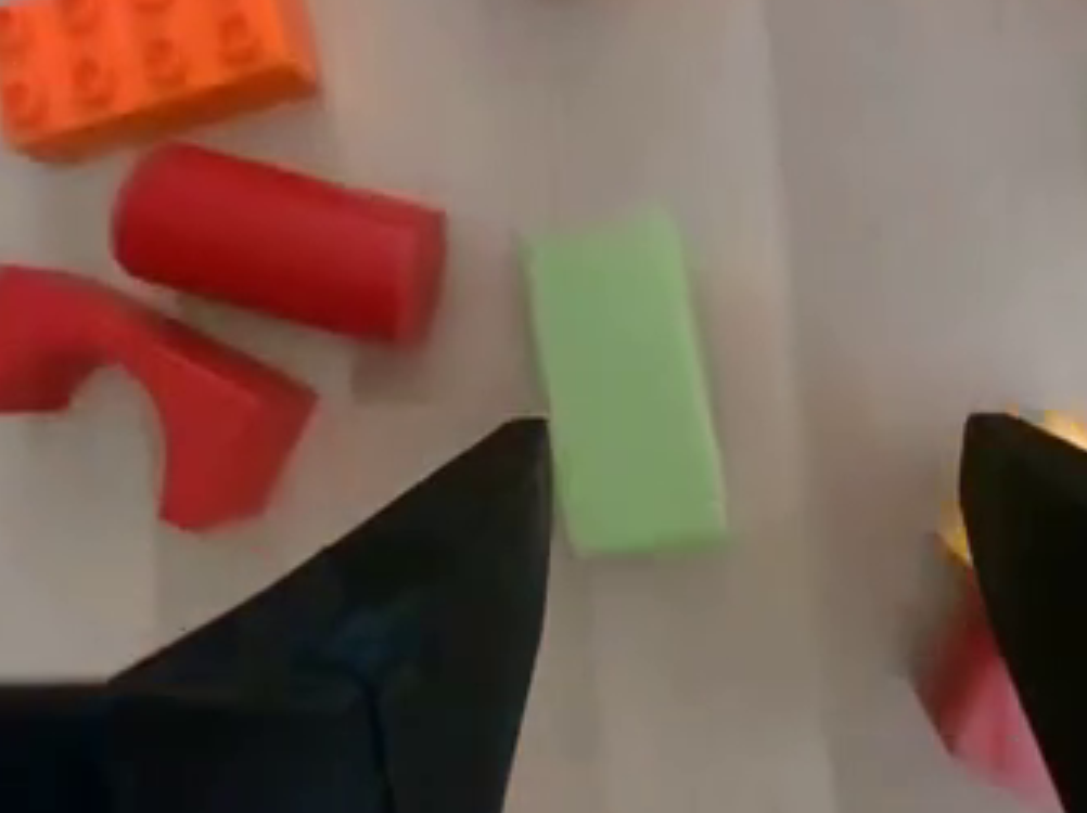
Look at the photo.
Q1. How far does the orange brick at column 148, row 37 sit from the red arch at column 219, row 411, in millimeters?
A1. 79

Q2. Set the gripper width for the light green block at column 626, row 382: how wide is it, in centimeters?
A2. 2.9

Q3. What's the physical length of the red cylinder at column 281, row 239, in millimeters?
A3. 62

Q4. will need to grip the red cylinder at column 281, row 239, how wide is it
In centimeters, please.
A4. 2.8

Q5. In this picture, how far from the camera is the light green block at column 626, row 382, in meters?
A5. 0.194

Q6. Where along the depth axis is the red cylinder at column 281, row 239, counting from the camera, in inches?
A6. 7.9

